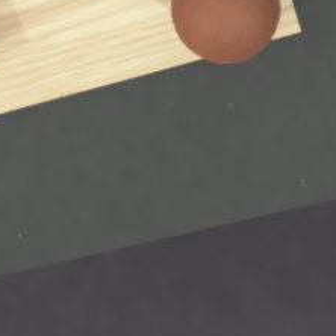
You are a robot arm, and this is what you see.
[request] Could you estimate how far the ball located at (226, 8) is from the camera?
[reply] Its depth is about 24.2 centimetres.
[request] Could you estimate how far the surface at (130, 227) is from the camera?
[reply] Its depth is about 38.8 centimetres.
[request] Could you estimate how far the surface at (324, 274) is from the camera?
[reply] Its depth is about 69.1 centimetres.
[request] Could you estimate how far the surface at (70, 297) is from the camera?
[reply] Its depth is about 79.7 centimetres.
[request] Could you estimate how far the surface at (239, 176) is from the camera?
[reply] Its depth is about 35.7 centimetres.
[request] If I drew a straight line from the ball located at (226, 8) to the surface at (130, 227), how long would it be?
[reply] Estimated: 17.6 centimetres.
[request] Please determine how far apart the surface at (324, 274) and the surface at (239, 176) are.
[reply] 36.8 centimetres
